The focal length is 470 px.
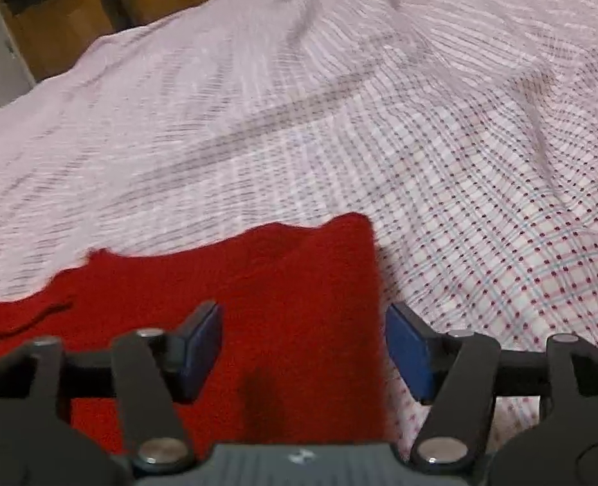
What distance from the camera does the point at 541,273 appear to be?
0.162 meters

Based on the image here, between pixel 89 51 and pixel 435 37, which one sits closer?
pixel 435 37

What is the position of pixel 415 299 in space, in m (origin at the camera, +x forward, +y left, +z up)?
(0.197, -0.048, -0.024)

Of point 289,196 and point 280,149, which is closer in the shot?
point 289,196

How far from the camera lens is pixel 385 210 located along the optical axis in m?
0.245

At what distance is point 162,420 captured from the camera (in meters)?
0.067

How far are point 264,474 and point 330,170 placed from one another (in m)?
0.251

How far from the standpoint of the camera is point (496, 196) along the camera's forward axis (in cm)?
20.6

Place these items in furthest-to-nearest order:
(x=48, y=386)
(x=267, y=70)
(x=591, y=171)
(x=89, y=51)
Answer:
(x=89, y=51)
(x=267, y=70)
(x=591, y=171)
(x=48, y=386)

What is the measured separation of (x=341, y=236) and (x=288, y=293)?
0.036 meters

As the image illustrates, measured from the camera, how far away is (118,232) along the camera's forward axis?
1.078ft

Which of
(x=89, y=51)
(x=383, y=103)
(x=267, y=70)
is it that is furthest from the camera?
(x=89, y=51)

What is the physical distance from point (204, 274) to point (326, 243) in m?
0.076

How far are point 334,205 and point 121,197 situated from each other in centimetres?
18.2

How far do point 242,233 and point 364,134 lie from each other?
105 millimetres

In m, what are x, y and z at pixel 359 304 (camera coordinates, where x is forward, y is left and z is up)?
(0.185, -0.023, -0.024)

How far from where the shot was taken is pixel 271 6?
0.754 m

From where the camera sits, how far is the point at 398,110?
30.7 centimetres

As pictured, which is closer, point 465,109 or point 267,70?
point 465,109

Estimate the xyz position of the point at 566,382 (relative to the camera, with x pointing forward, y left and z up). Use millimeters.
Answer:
(72, -46, -25)

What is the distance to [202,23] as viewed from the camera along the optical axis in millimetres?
906

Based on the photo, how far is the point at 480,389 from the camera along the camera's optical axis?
7.4 cm

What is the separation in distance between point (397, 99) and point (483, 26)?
0.145m
